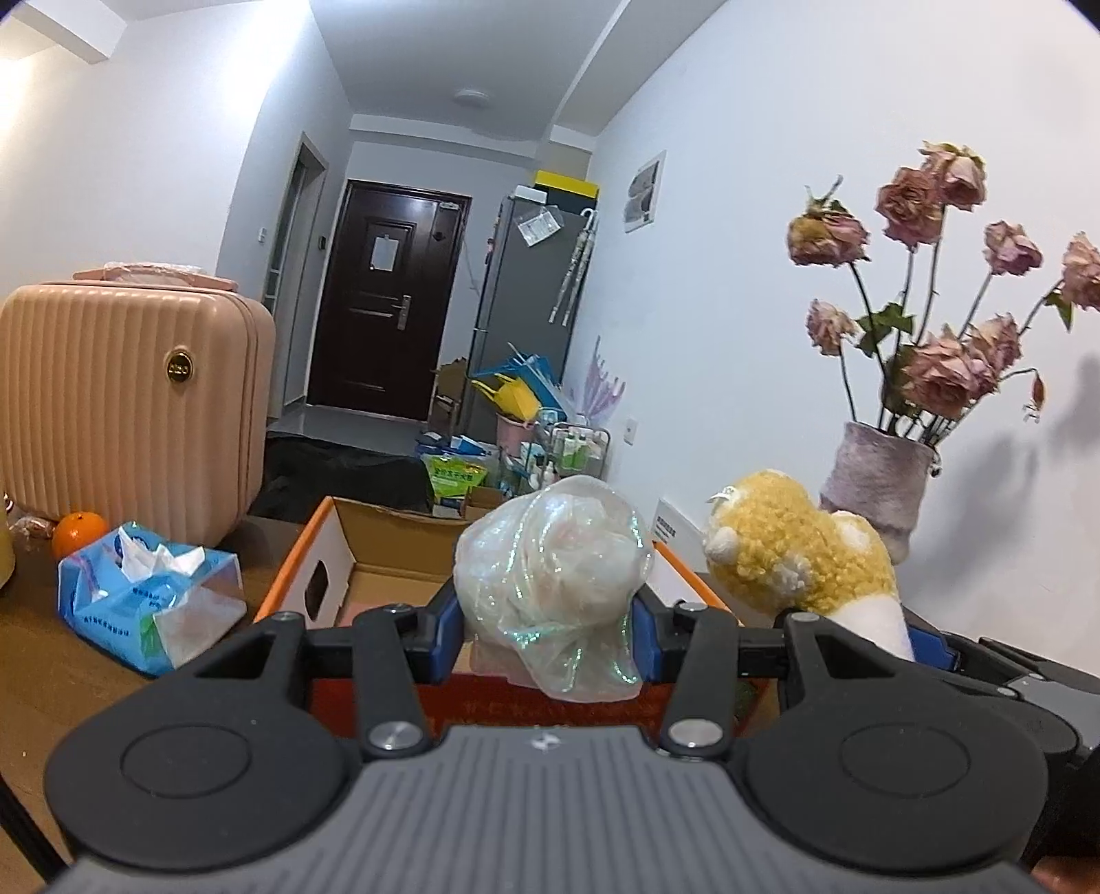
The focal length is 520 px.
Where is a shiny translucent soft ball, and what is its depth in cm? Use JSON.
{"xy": [557, 585], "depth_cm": 11.7}
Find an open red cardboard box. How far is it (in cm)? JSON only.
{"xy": [303, 578], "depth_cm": 32.3}
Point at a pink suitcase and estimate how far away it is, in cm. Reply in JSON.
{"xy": [131, 406], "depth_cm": 32.6}
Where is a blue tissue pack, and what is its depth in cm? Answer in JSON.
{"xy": [148, 606], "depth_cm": 24.9}
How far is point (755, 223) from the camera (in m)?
1.223
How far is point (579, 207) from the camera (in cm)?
287.6
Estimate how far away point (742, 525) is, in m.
0.190
